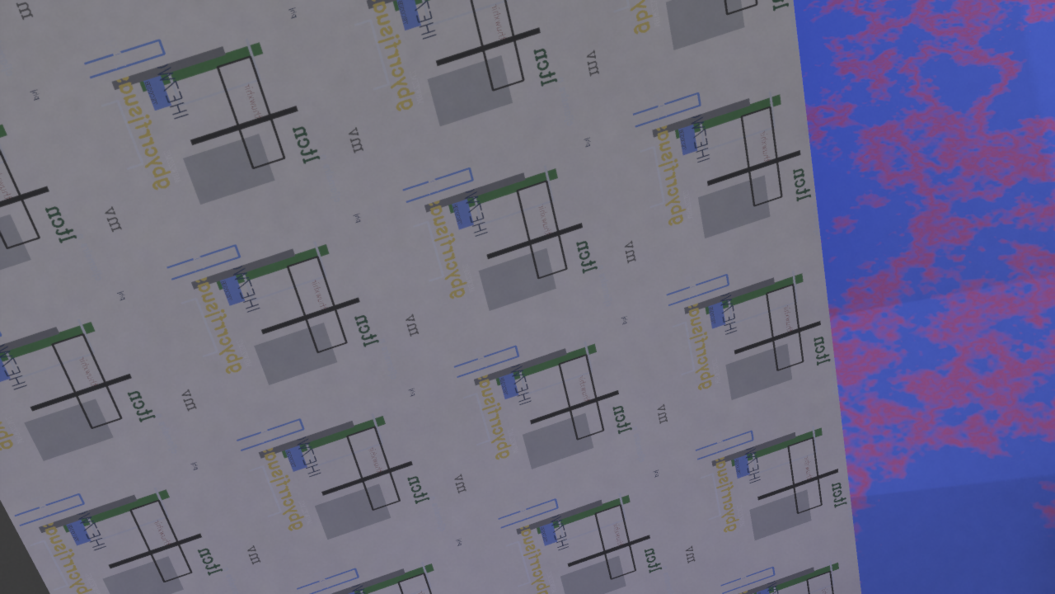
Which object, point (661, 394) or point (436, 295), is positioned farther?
point (661, 394)

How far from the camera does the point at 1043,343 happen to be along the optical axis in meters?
0.629

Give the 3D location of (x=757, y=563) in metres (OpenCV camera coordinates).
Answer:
(0.063, 0.073, 0.527)

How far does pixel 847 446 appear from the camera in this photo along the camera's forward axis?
611 mm

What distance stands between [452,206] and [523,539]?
0.108 metres

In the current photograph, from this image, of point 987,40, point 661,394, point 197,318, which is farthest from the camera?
point 987,40

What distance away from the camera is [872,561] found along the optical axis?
22.63 inches

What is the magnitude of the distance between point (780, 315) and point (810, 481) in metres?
0.061

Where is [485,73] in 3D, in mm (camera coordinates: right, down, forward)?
(-9, -47, 408)

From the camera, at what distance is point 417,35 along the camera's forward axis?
39.8cm

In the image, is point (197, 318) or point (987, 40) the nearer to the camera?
point (197, 318)

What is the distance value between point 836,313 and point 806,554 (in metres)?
0.146

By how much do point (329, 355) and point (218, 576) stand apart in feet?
0.230

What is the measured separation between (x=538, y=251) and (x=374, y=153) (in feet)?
0.162

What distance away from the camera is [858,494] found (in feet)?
1.954

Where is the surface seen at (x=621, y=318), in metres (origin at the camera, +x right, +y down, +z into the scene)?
(0.022, 0.005, 0.460)

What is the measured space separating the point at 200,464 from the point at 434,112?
0.342 ft

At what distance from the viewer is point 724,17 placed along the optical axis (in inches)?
16.41

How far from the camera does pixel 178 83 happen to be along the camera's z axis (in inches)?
15.34

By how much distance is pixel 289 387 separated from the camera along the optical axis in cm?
44.5

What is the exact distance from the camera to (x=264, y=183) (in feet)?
1.344

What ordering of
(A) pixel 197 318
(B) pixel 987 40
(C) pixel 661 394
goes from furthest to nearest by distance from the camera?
(B) pixel 987 40
(C) pixel 661 394
(A) pixel 197 318

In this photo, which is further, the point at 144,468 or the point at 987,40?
the point at 987,40
